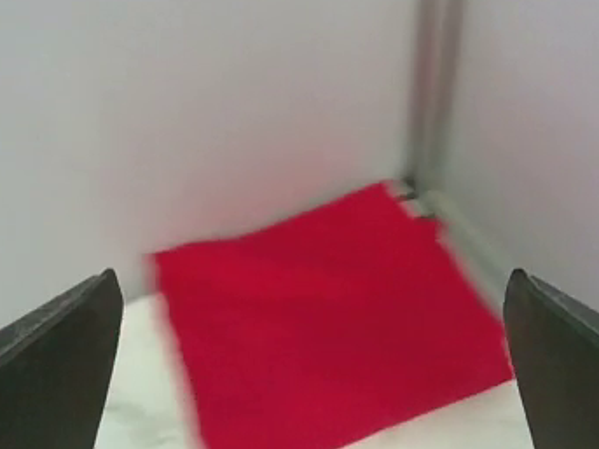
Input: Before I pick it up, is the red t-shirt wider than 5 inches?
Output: yep
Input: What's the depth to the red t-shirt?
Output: 20.6 inches
